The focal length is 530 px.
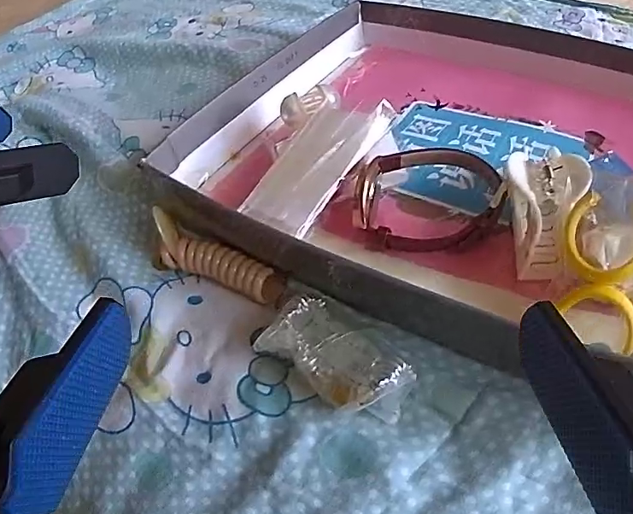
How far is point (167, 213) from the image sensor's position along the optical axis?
0.892 feet

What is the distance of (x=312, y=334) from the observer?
219 millimetres

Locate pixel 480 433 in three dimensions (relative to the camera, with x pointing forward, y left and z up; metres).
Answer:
(0.190, -0.063, -0.071)

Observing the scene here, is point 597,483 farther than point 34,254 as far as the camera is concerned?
No

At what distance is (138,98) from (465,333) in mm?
325

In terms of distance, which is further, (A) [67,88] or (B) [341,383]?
(A) [67,88]

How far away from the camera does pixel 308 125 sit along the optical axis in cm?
26.6

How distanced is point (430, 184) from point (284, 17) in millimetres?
271

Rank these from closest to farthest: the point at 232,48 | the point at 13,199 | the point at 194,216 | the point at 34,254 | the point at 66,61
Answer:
1. the point at 13,199
2. the point at 194,216
3. the point at 34,254
4. the point at 232,48
5. the point at 66,61

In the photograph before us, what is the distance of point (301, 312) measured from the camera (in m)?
0.226

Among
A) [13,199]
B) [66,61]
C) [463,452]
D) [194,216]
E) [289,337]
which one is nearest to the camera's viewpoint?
[13,199]

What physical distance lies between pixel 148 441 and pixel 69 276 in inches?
4.49

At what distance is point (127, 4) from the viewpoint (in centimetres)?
55.1

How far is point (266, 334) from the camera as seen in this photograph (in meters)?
0.218

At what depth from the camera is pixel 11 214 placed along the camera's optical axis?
0.309 m

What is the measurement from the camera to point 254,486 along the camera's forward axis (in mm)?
191

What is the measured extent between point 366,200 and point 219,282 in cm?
8.6

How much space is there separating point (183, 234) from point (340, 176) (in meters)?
0.091

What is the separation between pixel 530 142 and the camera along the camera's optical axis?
0.915 feet

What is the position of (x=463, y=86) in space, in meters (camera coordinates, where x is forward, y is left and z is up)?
(0.329, -0.099, 0.112)

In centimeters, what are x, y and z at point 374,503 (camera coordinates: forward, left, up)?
(17.9, -2.1, -9.2)

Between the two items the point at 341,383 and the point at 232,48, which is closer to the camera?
the point at 341,383

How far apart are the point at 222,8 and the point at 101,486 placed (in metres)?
0.465
